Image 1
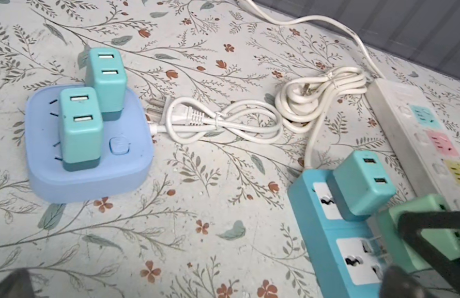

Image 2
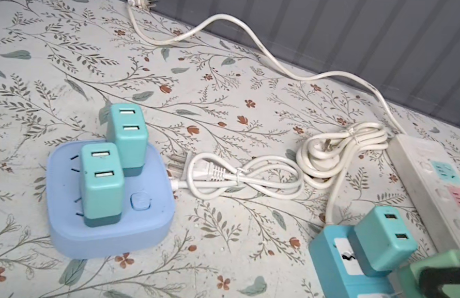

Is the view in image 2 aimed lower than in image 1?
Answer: no
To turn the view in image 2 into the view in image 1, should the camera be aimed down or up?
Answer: down
